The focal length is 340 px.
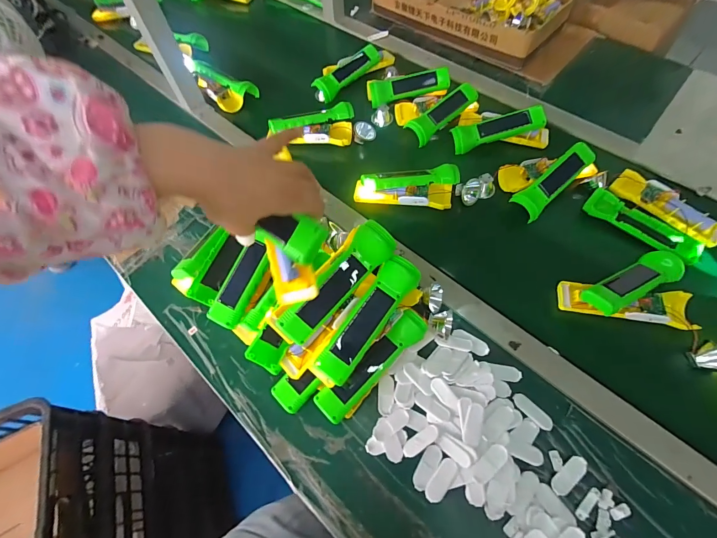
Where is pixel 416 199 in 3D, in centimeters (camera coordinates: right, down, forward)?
(9.6, -11.5, 56.2)

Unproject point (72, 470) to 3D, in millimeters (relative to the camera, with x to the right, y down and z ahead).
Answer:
(-463, 327, 547)

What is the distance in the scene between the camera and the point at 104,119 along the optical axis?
0.183 meters

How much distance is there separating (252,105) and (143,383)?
73.6 centimetres

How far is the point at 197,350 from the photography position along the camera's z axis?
1.566ft

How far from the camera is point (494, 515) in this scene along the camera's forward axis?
0.364 m

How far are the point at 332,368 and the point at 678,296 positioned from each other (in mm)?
485

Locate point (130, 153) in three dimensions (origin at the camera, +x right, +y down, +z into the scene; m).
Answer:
(-0.133, -0.067, 0.197)

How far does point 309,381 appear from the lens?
41.6 centimetres

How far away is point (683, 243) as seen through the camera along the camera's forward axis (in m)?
0.526

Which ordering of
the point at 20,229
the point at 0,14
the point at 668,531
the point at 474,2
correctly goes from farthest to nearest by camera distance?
1. the point at 474,2
2. the point at 0,14
3. the point at 668,531
4. the point at 20,229

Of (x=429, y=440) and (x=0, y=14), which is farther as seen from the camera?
(x=0, y=14)

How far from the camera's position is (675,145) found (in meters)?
0.608

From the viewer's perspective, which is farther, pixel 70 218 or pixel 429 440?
pixel 429 440

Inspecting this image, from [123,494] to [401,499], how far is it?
0.562 meters

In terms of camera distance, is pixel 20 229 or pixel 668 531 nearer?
pixel 20 229

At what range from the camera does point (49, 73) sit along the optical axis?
0.179 m

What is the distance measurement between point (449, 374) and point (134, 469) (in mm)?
661

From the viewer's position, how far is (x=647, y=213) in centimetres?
54.5

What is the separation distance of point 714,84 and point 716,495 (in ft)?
2.488

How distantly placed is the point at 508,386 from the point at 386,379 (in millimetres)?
154

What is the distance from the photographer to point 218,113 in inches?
28.10

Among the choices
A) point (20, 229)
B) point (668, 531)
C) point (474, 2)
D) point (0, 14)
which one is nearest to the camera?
point (20, 229)
